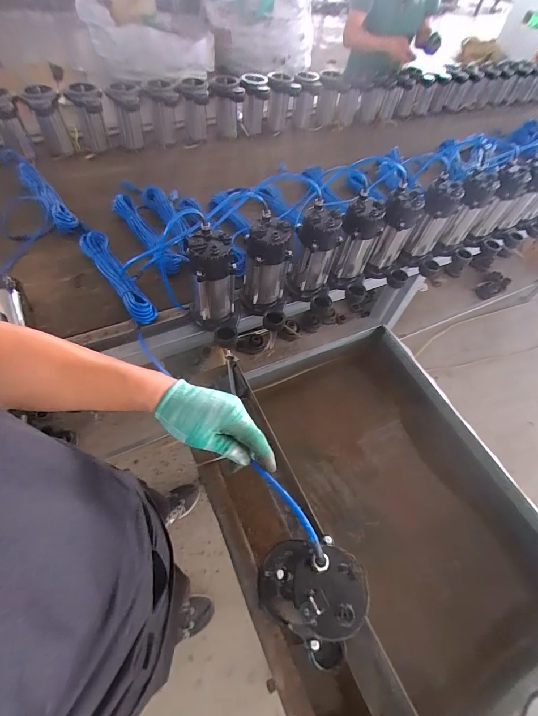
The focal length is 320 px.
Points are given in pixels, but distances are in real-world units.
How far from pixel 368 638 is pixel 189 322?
0.712m

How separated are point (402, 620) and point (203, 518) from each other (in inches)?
32.10

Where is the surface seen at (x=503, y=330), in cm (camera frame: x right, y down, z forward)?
(136.7, -16.0, 188.7)

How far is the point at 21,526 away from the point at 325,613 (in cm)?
30.2

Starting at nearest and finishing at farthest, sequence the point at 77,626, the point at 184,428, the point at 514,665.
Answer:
the point at 77,626 → the point at 184,428 → the point at 514,665

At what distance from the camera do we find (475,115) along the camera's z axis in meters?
1.720

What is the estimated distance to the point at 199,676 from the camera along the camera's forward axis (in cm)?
102.4

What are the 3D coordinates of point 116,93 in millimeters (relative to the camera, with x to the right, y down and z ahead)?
(-468, -814, 997)

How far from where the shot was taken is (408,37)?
1.507 metres

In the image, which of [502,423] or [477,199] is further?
[502,423]

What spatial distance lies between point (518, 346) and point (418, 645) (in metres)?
1.749

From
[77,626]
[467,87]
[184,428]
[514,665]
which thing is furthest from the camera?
[467,87]

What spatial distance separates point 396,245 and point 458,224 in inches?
9.25

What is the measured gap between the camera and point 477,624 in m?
0.639

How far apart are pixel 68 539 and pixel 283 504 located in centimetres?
39.3

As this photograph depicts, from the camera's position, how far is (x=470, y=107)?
1.666 metres

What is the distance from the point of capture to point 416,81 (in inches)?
56.92

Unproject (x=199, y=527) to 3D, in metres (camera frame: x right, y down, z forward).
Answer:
(-0.273, 0.663, 1.267)

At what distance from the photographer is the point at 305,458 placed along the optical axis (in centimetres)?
79.4

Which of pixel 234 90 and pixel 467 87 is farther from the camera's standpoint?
pixel 467 87

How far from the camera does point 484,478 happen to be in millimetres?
733

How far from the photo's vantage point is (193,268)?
67.6 centimetres

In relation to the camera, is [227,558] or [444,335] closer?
[227,558]
